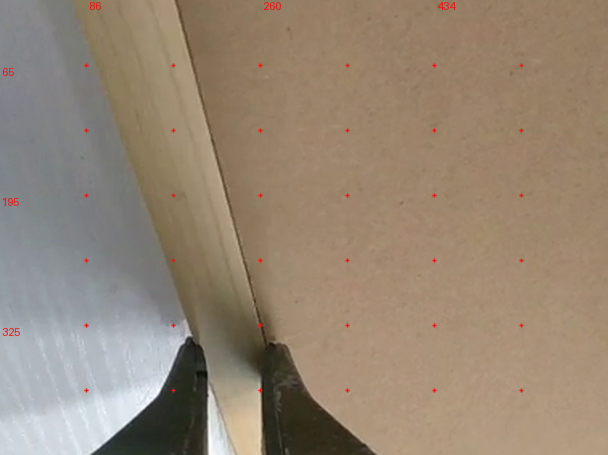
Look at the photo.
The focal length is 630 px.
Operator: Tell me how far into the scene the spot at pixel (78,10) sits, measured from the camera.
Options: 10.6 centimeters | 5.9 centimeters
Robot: 10.6 centimeters
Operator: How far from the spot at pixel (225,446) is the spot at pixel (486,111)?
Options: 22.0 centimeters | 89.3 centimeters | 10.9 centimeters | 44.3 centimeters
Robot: 10.9 centimeters
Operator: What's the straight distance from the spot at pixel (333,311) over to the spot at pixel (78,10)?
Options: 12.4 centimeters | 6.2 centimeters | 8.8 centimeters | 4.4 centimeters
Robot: 8.8 centimeters
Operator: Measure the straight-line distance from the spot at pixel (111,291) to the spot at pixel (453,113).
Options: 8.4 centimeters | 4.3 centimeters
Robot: 8.4 centimeters
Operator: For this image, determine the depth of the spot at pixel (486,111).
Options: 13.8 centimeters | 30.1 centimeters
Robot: 13.8 centimeters
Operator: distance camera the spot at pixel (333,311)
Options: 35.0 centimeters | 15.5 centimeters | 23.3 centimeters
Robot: 15.5 centimeters
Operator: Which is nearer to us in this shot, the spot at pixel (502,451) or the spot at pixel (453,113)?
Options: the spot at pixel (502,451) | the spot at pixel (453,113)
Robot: the spot at pixel (453,113)
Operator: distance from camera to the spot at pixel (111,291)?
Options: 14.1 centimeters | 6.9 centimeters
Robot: 14.1 centimeters
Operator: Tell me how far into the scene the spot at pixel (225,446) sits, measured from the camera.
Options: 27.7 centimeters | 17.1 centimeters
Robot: 17.1 centimeters
